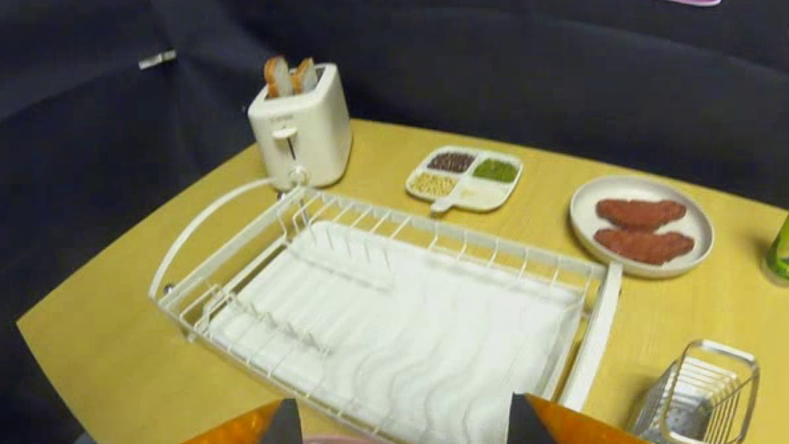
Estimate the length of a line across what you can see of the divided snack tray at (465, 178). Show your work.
True span ≈ 16.2 cm
Edge pixels: (407, 181), (519, 181)
Span in the image = 519 - 407 = 112 px
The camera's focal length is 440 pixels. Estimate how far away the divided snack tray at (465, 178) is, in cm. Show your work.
Depth = focal length * true span / span in the image = 440 * 16.2 / 112 = 63.6 cm
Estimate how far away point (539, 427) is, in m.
0.12
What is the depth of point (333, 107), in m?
0.62
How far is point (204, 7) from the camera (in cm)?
78.8
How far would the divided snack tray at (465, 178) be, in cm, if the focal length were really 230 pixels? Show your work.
Depth = focal length * true span / span in the image = 230 * 16.2 / 112 = 33.3 cm
